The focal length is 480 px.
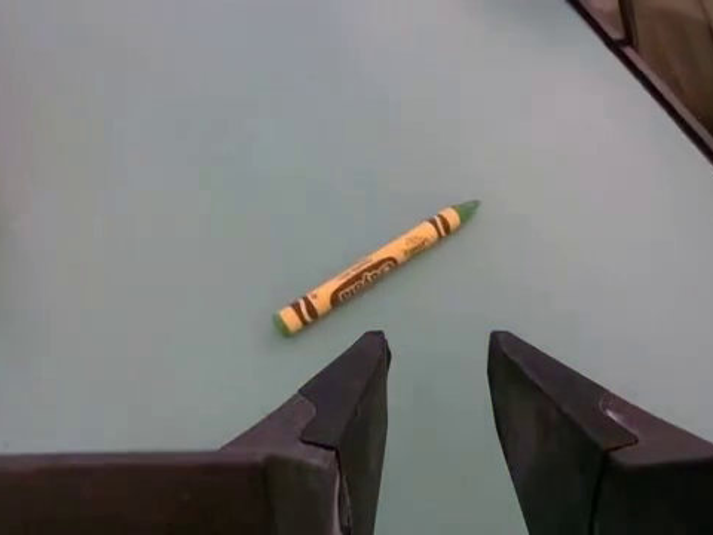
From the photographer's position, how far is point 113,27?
0.239 m

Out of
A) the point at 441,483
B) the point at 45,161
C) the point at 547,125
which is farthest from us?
the point at 547,125

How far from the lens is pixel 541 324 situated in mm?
183

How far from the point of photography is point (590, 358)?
0.583 ft

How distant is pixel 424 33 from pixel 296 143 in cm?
10.2

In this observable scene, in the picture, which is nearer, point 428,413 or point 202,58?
point 428,413

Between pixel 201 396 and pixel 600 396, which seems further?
pixel 201 396

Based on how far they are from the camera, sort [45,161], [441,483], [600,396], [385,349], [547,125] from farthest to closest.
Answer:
[547,125], [45,161], [441,483], [385,349], [600,396]

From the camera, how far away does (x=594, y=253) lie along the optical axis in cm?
20.0

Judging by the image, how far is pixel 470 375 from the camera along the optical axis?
17.2cm

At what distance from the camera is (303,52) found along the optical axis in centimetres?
24.2

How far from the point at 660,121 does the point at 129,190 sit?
0.844 ft

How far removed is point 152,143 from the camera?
0.210 meters

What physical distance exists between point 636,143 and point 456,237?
115 millimetres

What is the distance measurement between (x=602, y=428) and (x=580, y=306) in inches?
5.49

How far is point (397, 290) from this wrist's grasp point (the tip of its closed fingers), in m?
0.079

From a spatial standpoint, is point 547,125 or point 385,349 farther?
point 547,125

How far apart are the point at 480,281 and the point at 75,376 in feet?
0.484

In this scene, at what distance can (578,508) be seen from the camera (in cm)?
6.3

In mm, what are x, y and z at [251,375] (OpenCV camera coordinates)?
(-36, 37, 168)

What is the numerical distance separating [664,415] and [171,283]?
0.189 metres

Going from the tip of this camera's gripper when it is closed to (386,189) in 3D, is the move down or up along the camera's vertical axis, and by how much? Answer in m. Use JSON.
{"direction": "up", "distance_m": 0.054}

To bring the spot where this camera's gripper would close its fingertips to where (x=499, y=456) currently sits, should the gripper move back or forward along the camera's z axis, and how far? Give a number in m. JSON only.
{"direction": "forward", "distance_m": 0.051}

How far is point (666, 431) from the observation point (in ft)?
0.195

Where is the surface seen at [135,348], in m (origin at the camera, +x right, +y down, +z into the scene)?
(-0.075, 0.028, 0.170)

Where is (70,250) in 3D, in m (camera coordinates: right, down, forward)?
(-0.105, -0.006, 0.185)

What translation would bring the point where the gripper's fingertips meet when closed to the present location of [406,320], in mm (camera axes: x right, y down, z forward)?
(0, 0, 73)
